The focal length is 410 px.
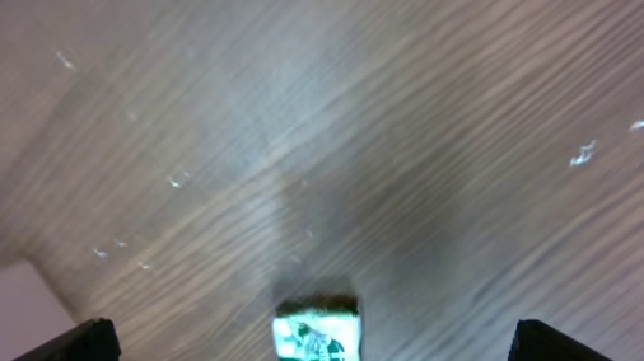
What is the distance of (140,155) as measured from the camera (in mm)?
283

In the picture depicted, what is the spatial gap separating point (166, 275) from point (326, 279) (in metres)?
0.114

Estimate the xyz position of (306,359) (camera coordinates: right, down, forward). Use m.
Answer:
(-0.010, 0.114, 0.259)

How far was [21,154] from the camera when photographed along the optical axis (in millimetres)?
286

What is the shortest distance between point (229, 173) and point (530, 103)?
0.202 metres

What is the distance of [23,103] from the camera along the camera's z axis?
0.929 feet

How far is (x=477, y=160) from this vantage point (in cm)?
27.4

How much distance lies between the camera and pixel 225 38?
0.275 m

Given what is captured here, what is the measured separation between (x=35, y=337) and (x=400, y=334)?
240 millimetres

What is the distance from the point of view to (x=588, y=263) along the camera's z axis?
27.6 centimetres

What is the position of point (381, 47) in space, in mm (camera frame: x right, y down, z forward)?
(38, -86, 271)

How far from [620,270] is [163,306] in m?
0.313

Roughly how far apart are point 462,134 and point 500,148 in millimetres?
26

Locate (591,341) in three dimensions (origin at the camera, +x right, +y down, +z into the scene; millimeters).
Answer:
(182, 109, 280)

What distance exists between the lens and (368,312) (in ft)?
0.934

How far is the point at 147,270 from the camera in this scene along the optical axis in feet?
0.947

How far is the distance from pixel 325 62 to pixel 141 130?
0.133 metres

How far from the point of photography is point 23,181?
0.287 metres
